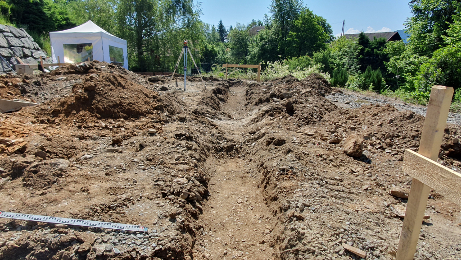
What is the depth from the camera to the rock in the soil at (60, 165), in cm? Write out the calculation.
Edge pixels: (51, 160), (69, 165)
Physical span parallel to the image plane ~ 27.3 cm
Span in the image = sqrt((69 - 51)**2 + (165 - 160)**2) = 19 px
Focal length ~ 260 px
Distance = focal length * physical span / span in the image = 260 * 27.3 / 19 = 373.6 cm
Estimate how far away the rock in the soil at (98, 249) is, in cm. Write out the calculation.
Edge pixels: (92, 249), (105, 249)
Physical span parallel to the image plane ~ 12.6 cm
Span in the image = 105 - 92 = 13 px
Distance = focal length * physical span / span in the image = 260 * 12.6 / 13 = 252.0 cm
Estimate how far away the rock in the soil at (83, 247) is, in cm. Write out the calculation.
Edge pixels: (77, 251), (90, 244)
Physical span parallel to the image plane ~ 14.0 cm
Span in the image = sqrt((90 - 77)**2 + (251 - 244)**2) = 15 px
Distance = focal length * physical span / span in the image = 260 * 14.0 / 15 = 242.7 cm
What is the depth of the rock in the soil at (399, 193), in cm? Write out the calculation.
Edge pixels: (390, 190), (408, 195)
Physical span parallel to the image plane ~ 26.1 cm
Span in the image = sqrt((408 - 390)**2 + (195 - 190)**2) = 19 px
Distance = focal length * physical span / span in the image = 260 * 26.1 / 19 = 357.2 cm
